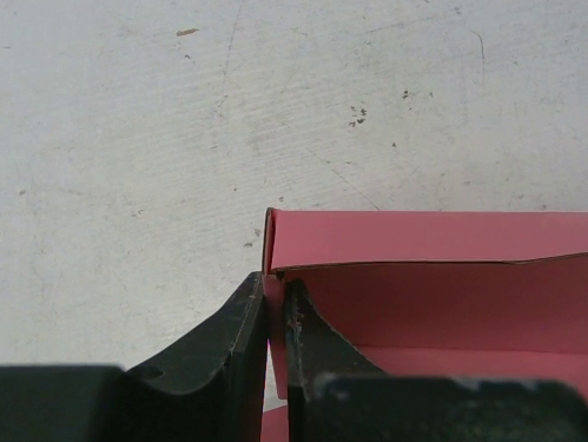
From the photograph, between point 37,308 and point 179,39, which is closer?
point 37,308

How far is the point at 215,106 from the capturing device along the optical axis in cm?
24.0

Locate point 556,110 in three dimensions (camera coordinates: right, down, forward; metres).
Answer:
(0.122, -0.051, 0.215)

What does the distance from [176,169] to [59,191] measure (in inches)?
2.44

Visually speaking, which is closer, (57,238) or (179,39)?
(57,238)

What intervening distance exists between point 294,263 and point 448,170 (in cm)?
12.4

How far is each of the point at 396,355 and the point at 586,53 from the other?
0.17 m

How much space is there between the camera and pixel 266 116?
0.23 m

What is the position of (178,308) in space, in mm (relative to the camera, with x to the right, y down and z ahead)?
(-51, 39, 205)

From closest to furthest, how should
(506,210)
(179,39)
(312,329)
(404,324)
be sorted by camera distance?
(312,329)
(404,324)
(506,210)
(179,39)

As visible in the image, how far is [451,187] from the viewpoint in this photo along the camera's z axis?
208 mm

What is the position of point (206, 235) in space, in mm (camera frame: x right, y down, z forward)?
(-41, 7, 216)

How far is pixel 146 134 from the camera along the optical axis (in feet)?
0.79

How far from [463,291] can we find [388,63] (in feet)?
0.48

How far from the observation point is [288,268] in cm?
11.5

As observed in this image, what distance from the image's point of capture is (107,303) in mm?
210

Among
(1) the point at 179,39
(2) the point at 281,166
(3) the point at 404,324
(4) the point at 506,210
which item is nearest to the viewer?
(3) the point at 404,324

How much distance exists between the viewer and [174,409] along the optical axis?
1.63 inches

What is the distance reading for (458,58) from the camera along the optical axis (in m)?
0.23

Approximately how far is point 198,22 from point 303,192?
4.80 inches

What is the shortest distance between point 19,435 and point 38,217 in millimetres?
230

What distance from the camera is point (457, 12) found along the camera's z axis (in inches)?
9.51

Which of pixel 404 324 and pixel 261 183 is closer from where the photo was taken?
pixel 404 324
